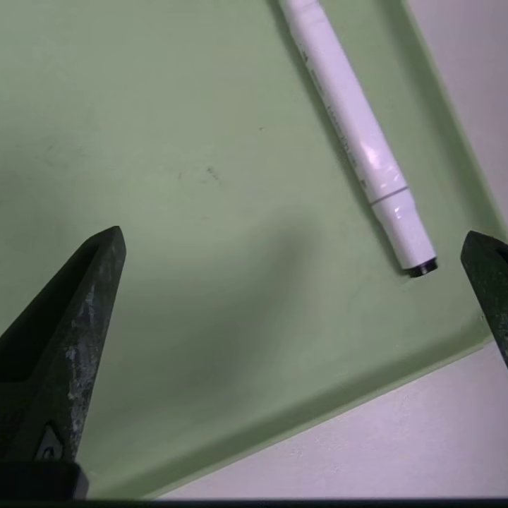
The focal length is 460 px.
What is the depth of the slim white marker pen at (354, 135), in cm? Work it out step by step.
True span ≈ 1.8 cm
Opposite edges: (340, 143), (379, 124)
Span in pixels = √((379 - 340)² + (143 - 124)²) = 43 px
Depth = focal length · true span / span in pixels = 460 · 1.8 / 43 = 19.3 cm
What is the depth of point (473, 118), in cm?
21.4
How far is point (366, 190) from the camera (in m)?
0.195
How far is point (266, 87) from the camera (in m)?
0.205
